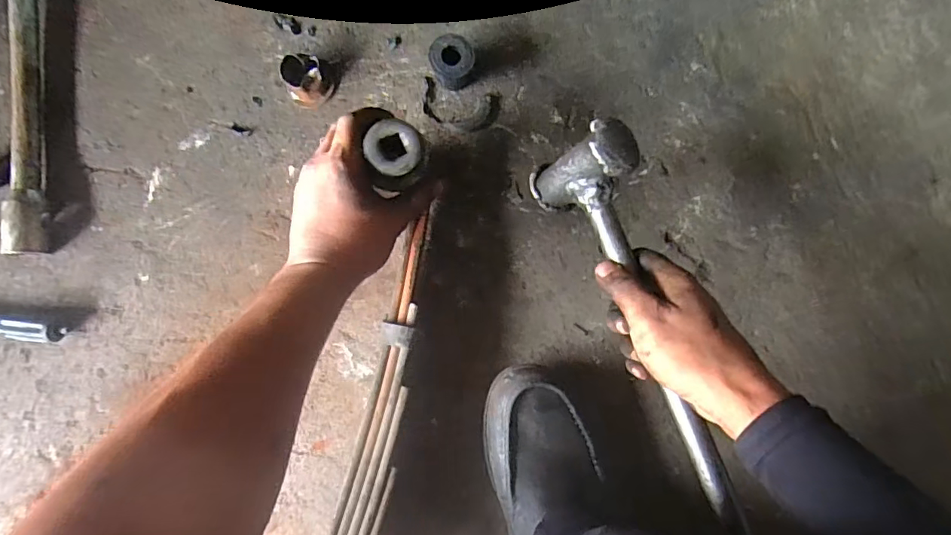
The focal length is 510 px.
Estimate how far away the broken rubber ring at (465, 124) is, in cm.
56.2
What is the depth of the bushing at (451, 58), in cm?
54.3
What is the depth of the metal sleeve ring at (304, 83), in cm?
54.4
